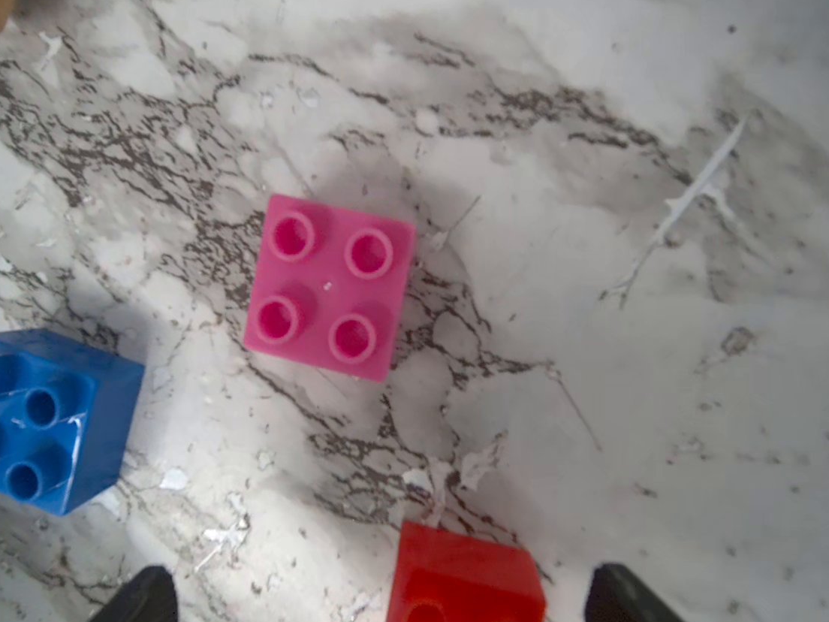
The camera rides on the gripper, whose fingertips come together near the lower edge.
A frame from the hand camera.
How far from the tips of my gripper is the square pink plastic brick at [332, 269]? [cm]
6.0 cm
